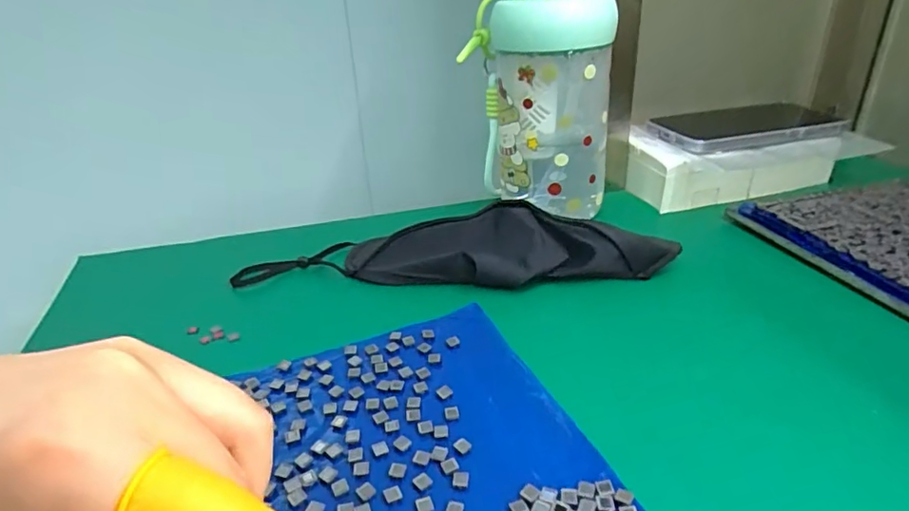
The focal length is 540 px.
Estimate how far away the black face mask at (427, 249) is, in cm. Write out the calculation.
Endpoints: (242, 269), (664, 266)
Physical span ≈ 28.1 cm
Span in pixels = √((664 − 242)² + (269 − 266)²) = 422 px
Depth = focal length × physical span / span in pixels = 540 × 28.1 / 422 = 36.0 cm
